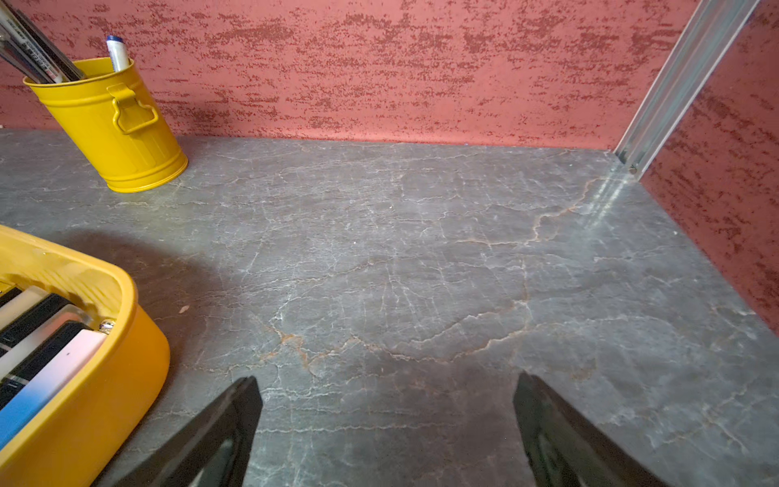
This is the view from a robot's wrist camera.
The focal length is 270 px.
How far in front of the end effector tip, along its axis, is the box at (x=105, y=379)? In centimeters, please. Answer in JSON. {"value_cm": 2.8}
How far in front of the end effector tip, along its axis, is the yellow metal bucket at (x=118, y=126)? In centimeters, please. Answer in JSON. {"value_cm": 24.1}
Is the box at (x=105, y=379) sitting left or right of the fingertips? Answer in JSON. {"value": "left"}
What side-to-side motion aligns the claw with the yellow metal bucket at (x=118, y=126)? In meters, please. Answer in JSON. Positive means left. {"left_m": 0.283}
